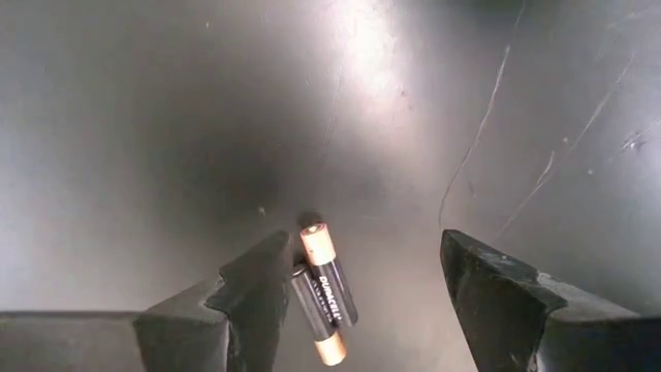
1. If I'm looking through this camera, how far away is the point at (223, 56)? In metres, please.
0.116
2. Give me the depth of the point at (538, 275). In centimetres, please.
7.3
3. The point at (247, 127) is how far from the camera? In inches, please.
4.8
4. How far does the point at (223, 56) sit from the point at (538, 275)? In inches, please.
4.5
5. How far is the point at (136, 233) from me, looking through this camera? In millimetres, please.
126
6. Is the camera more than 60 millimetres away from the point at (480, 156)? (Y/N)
Y
